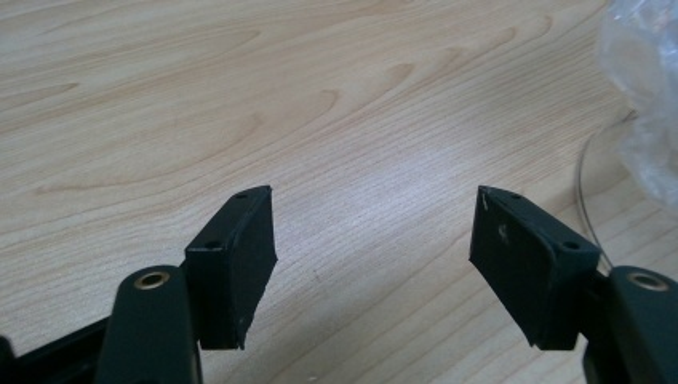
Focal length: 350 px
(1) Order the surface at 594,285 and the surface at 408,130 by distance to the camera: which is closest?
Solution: the surface at 594,285
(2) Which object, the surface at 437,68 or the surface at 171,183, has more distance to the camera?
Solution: the surface at 437,68
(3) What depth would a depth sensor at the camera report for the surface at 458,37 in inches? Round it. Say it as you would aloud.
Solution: nine inches
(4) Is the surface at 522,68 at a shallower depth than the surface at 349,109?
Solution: no
